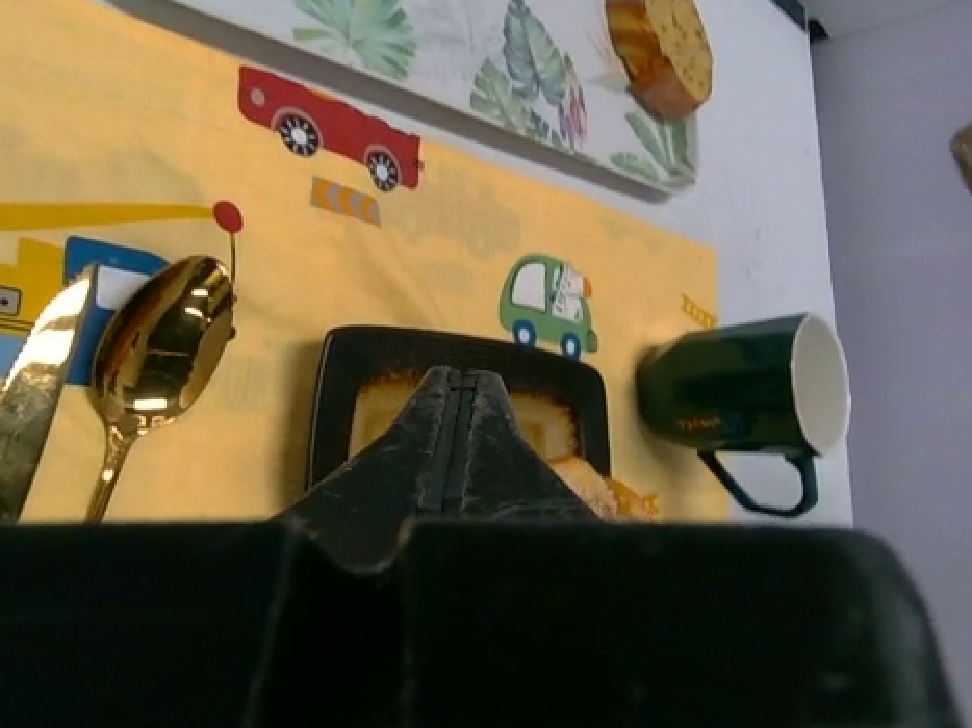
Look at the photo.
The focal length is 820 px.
Question: Estimate the straight-line distance from the gripper tips to the gold spoon @ (x=161, y=350).
[a] 36.1 centimetres [b] 7.8 centimetres [c] 16.8 centimetres
Answer: c

